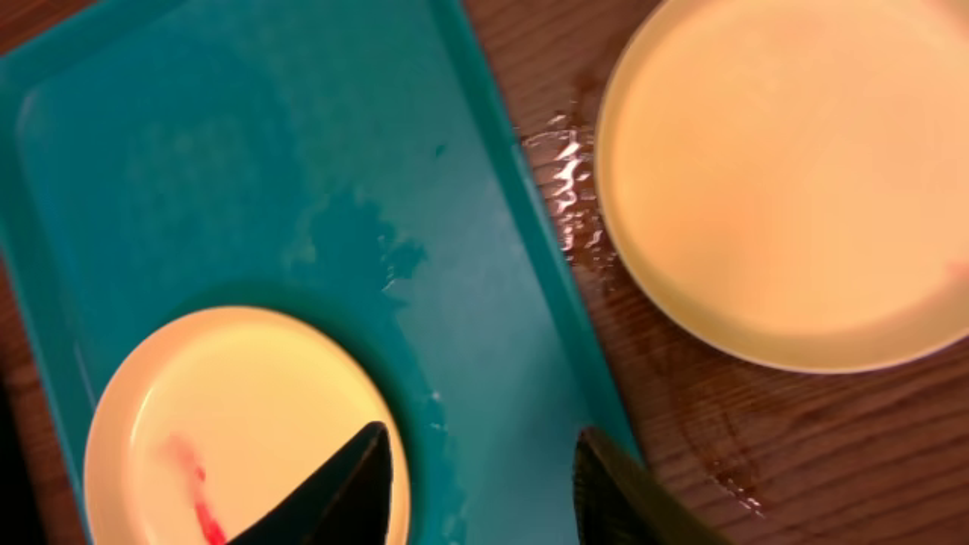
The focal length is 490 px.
I'm the arm. In my wrist camera, how far is the tray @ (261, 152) above or below where I'm pointing? Answer: up by 1.7 cm
Along the approach direction, how far must the gripper still advance to reach the tray? Answer: 20.7 cm
Relative to where the hand is now, is the tray left or right? Answer: left
